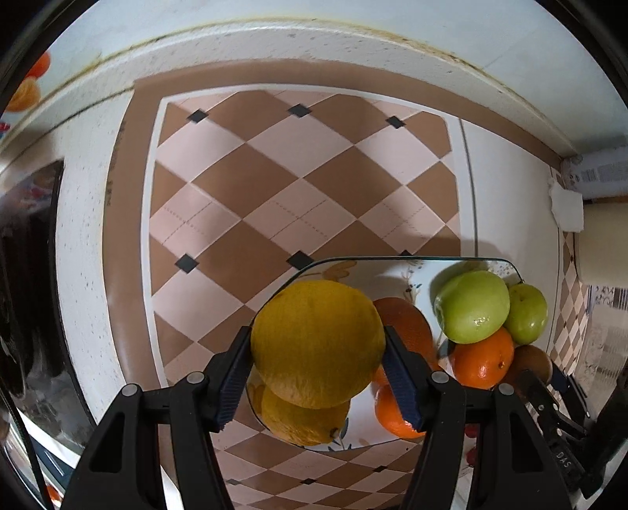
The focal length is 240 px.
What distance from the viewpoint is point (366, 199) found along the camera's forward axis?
0.177 metres

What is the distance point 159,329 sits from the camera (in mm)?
158

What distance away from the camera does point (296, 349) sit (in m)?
0.081

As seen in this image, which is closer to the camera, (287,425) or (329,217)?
(287,425)

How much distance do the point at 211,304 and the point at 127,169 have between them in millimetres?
139

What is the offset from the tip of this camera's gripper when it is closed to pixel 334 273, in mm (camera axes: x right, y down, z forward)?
(12, -31, 23)

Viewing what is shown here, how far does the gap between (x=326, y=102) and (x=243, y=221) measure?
0.395 feet

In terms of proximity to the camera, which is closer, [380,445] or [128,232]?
[128,232]

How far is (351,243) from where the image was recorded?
17.8 centimetres

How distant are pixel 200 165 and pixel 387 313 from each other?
0.167 m

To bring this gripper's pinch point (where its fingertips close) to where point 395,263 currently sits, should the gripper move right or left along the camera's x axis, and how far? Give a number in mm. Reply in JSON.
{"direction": "right", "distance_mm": 53}

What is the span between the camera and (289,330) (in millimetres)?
84

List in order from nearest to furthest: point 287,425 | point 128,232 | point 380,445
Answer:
point 287,425 → point 128,232 → point 380,445

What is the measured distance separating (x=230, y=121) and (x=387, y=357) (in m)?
0.193

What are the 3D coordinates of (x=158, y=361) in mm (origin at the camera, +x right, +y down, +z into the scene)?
(-132, 80, 159)

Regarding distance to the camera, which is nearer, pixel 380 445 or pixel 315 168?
pixel 315 168

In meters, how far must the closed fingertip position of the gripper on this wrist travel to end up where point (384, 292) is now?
0.066

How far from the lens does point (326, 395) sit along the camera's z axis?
8.2cm

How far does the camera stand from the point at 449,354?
19.0 cm

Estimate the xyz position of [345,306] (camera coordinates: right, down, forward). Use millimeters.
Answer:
(11, 15, 90)

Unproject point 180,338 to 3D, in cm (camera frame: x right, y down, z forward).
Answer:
(-10.6, 5.6, 16.2)

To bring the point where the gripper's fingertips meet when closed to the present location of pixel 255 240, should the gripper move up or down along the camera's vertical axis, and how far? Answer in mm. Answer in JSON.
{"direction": "up", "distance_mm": 53}

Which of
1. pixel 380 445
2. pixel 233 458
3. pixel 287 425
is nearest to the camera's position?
pixel 287 425

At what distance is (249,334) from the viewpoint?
0.101 meters

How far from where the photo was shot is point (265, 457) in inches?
7.02

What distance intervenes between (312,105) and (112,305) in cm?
23.8

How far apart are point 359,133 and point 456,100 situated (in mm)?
142
